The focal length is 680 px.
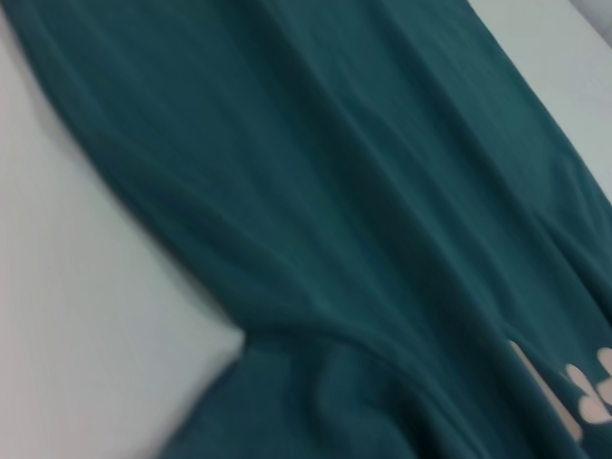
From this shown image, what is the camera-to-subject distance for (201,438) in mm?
214

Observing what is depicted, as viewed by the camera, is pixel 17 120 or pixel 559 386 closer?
pixel 17 120

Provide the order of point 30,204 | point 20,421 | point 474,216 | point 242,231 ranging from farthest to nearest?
point 474,216 > point 242,231 > point 30,204 > point 20,421

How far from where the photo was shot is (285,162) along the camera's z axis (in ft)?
1.101

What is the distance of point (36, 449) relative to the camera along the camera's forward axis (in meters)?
0.182

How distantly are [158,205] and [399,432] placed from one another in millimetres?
126

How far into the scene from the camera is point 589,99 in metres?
0.725

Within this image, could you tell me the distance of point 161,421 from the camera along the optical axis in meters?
0.210

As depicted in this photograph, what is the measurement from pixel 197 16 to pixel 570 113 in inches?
16.38

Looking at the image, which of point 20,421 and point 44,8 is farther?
point 44,8

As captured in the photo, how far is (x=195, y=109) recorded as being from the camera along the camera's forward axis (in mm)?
322

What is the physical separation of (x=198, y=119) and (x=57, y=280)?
0.122 metres

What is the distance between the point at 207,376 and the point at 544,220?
292 millimetres

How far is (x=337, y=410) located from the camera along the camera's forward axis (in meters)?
0.248

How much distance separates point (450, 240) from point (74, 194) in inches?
8.21

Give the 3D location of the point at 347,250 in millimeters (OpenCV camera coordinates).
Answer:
(19, 10, 317)

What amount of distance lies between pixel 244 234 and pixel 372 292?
0.067 m

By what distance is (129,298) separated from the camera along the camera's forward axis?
234 millimetres

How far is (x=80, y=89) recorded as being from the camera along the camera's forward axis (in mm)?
285

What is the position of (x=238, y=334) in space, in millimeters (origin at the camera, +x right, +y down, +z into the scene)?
(-25, 39, 251)

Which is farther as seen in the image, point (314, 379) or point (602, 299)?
point (602, 299)

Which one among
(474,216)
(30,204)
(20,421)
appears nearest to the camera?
(20,421)

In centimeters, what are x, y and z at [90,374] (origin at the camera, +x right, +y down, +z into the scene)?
(-6.5, 4.4, 20.6)
